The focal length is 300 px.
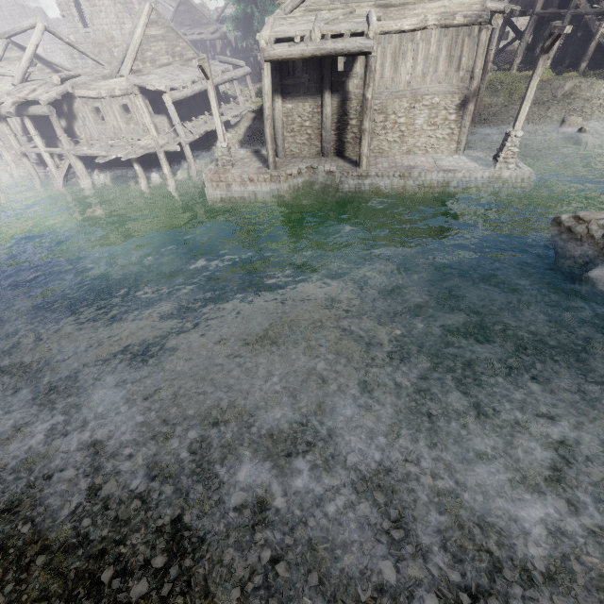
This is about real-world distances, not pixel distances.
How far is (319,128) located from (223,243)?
8.52m

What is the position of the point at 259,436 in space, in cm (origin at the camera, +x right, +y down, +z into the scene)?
(-89, 278, 625)

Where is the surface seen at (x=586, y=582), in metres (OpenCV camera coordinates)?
(3.84, 3.79, 4.07)

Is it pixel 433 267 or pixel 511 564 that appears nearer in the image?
pixel 511 564

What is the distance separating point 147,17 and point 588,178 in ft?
83.9

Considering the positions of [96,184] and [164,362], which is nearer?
[164,362]

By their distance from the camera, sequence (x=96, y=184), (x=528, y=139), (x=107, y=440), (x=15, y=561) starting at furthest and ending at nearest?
1. (x=96, y=184)
2. (x=528, y=139)
3. (x=107, y=440)
4. (x=15, y=561)

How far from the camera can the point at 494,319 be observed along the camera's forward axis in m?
8.54

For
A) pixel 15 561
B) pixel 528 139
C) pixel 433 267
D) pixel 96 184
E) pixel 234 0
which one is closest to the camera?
pixel 15 561

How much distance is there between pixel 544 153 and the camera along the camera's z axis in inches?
639

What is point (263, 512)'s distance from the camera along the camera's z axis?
16.5ft

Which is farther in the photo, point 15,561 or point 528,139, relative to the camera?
point 528,139

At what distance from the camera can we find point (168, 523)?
16.3 feet

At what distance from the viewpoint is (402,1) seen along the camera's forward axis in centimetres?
1282

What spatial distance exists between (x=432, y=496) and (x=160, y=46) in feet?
87.9

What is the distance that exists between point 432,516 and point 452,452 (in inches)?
51.0

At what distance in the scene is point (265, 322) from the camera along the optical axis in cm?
927

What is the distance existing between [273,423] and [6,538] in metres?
4.65

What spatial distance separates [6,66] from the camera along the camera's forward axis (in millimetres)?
20984

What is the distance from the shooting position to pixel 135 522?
5016mm

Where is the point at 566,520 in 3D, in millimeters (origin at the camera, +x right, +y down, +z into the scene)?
(4102, 3385, 4680)

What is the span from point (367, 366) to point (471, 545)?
12.4 feet

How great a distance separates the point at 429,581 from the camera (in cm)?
417
